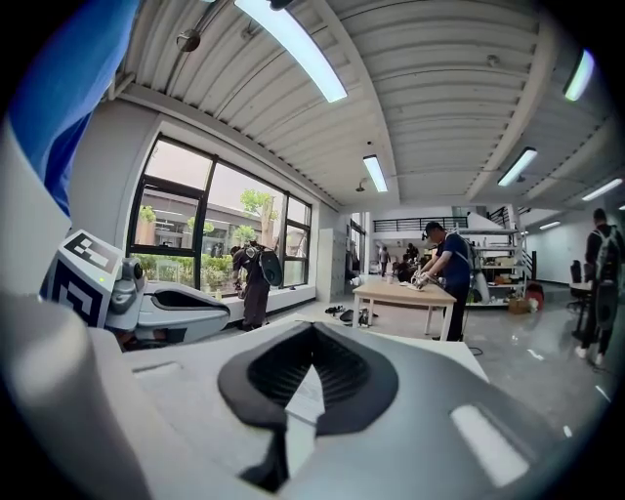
The spot at pixel (327, 275) sits 3.61 meters from the camera.
The vector from the spot at pixel (335, 209) to the spot at pixel (191, 199) has a length of 3.88 meters.
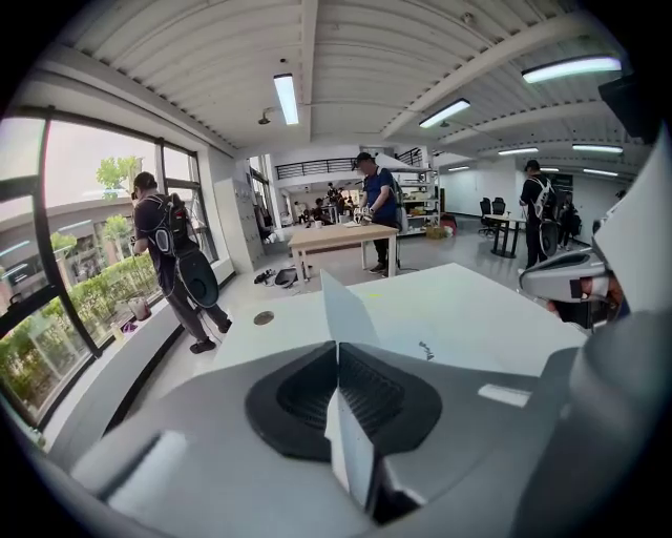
The spot at pixel (275, 343) sits 0.31 meters from the camera.
The vector from the spot at pixel (248, 287) to the spot at pixel (275, 343) has a length of 2.48 meters.
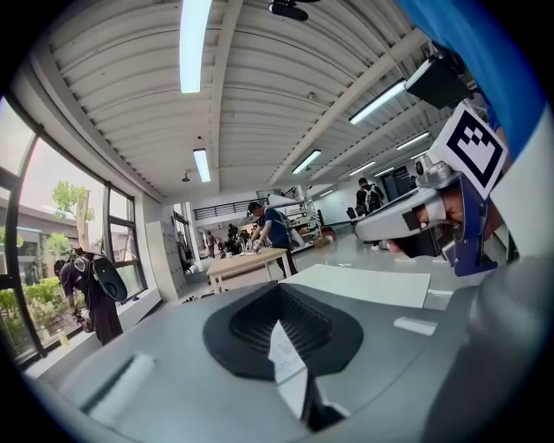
The spot at pixel (344, 154) sits 3.88 meters from the camera.
The vector from the spot at pixel (318, 247) to the spot at pixel (344, 154) has a length of 3.43 meters.
